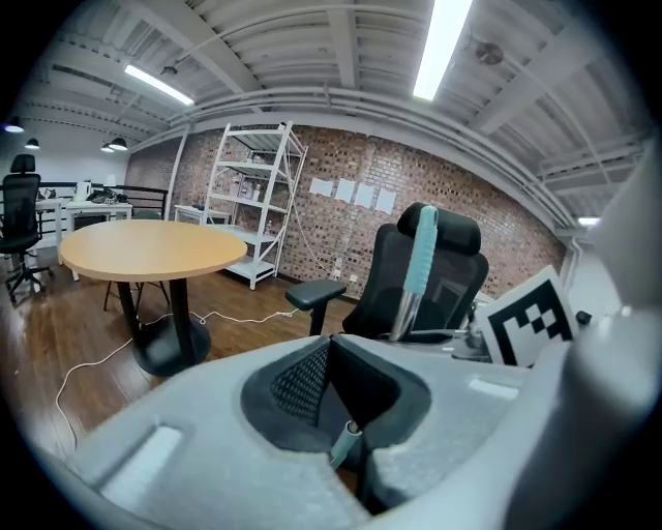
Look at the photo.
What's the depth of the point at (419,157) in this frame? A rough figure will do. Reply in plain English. The estimated depth of the point at (419,157) from the camera is 1.8m.
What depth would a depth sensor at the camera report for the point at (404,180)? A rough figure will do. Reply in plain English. The distance from the camera to the point at (404,180) comes out to 1.9m.
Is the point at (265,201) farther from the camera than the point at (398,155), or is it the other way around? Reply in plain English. Out of the point at (265,201) and the point at (398,155), the one further from the camera is the point at (398,155).
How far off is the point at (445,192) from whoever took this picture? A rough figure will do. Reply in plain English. Looking through the camera, the point at (445,192) is about 1.8m away.
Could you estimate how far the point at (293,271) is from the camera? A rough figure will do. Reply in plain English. The point at (293,271) lies at roughly 2.4m from the camera.
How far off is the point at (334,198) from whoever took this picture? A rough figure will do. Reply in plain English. The depth at the point at (334,198) is 2.1m.
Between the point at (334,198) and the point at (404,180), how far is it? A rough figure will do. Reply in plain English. Measured in 3D, the distance from the point at (404,180) to the point at (334,198) is 1.0m.
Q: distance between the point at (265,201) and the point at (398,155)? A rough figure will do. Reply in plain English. Measured point to point, the point at (265,201) and the point at (398,155) are 1.9m apart.
